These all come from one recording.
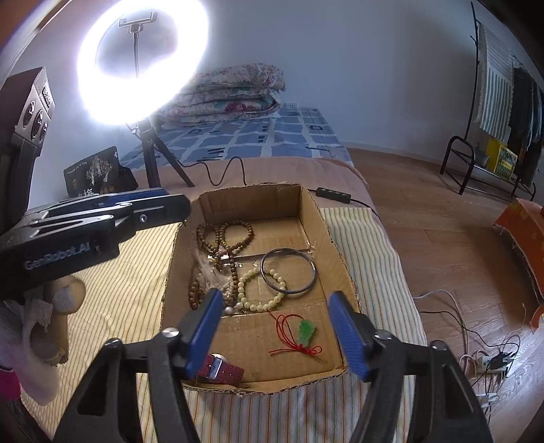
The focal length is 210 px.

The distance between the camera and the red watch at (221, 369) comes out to 5.3 inches.
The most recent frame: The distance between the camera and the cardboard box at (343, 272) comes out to 7.7 inches.
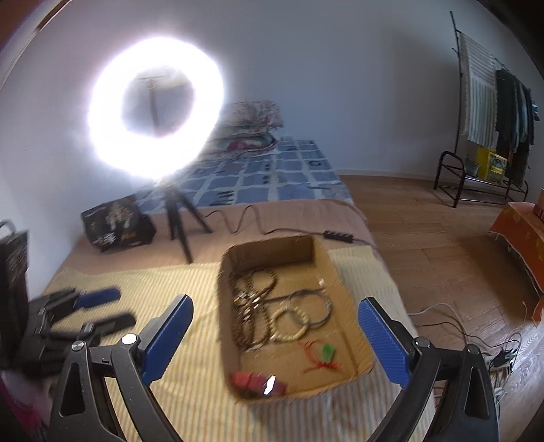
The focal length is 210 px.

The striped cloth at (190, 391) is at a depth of 8.5 inches.
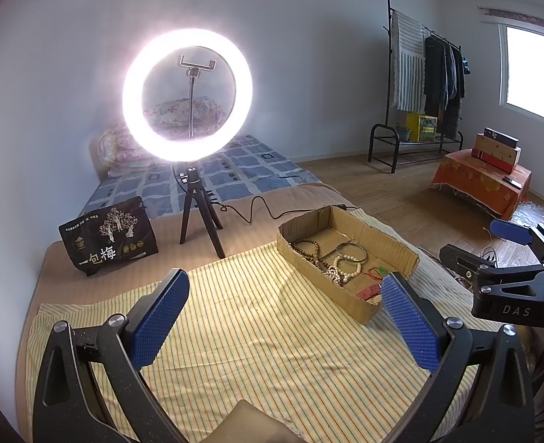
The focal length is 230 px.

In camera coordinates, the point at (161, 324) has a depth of 3.0 inches.
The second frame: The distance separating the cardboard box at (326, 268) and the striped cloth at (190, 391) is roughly 11.2 inches.
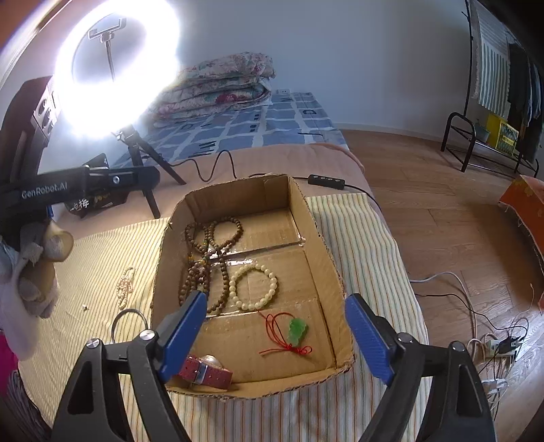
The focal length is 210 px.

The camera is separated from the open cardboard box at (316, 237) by 8.6 inches.
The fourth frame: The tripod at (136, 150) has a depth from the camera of 12.3 inches.
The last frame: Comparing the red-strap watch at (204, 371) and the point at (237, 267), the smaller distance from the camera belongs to the red-strap watch at (204, 371).
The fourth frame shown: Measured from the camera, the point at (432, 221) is 27.8 inches away.
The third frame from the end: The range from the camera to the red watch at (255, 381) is 7.2 inches.
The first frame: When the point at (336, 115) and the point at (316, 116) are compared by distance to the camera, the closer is the point at (316, 116).
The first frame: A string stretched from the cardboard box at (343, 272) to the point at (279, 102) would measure 40.6 inches.
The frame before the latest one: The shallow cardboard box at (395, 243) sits 16.5 inches from the camera.
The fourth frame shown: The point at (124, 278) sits 10.5 inches from the camera.
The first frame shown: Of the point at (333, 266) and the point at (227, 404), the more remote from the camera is the point at (333, 266).
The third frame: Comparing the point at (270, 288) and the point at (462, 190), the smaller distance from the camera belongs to the point at (270, 288).
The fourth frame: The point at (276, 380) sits 6.4 inches from the camera.
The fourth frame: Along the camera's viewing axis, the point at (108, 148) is 27.6 inches out.
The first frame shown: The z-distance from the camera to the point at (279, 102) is 36.5 inches.
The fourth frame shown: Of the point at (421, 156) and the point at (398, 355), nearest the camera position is the point at (398, 355).
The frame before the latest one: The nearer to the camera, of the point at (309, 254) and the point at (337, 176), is the point at (309, 254).
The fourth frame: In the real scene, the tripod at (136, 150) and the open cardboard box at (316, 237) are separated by 14.2 inches, point to point.
